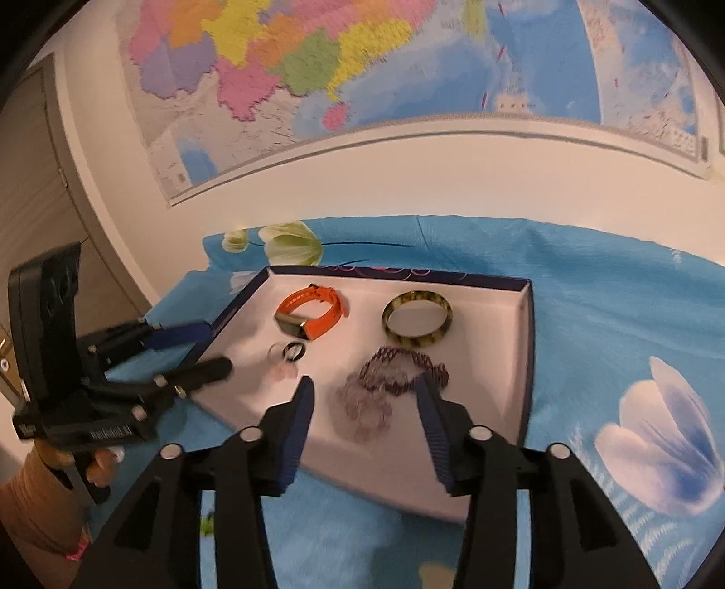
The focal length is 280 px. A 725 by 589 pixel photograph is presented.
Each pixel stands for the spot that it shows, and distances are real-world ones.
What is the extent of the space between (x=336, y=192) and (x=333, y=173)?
2.7 centimetres

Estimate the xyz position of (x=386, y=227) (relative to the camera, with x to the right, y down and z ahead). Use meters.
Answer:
(0.026, -0.100, 0.313)

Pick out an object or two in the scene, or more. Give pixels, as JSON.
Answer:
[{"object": "door", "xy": [32, 190]}]

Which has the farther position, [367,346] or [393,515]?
[367,346]

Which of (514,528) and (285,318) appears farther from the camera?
(285,318)

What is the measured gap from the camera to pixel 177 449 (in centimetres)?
6.3

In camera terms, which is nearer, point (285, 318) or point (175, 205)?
point (285, 318)

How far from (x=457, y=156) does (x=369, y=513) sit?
307mm

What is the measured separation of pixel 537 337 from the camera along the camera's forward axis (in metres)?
0.192

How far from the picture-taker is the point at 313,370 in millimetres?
229

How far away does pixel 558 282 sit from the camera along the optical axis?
227 millimetres

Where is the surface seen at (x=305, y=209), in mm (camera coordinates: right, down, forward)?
(-83, -146, 367)

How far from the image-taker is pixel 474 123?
0.659ft

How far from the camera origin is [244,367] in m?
0.253

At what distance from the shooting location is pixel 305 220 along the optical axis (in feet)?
1.221

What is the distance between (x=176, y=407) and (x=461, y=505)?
279 mm

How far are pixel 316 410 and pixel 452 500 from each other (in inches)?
4.66

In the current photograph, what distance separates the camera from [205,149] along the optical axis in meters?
0.353
